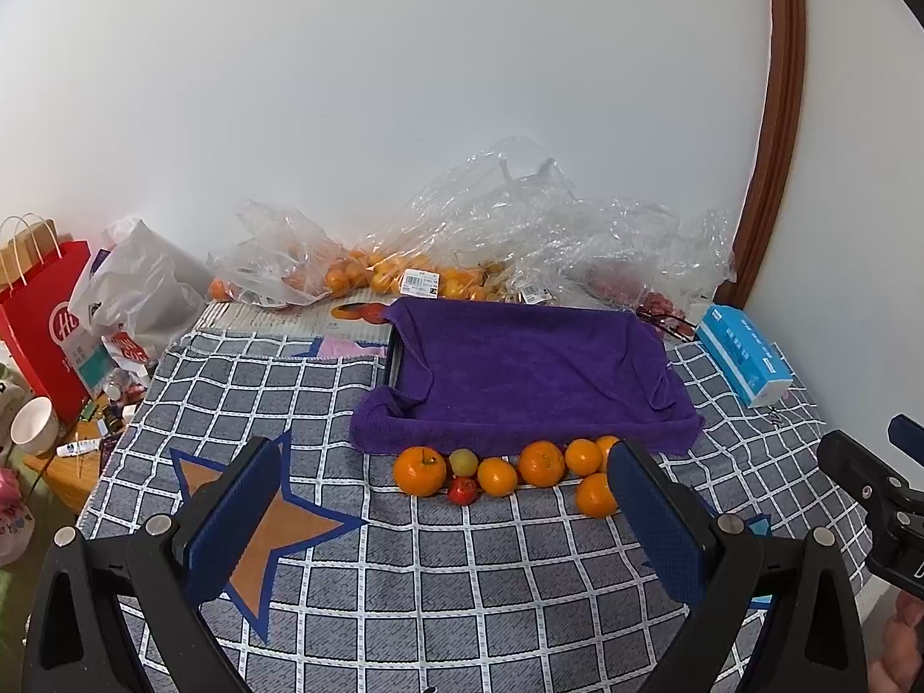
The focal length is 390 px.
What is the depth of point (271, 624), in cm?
19.4
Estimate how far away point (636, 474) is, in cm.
8.8
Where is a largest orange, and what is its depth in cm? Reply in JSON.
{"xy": [418, 471], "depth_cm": 29.4}
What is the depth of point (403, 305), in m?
0.480
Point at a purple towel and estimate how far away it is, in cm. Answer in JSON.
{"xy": [492, 379], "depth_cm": 42.8}
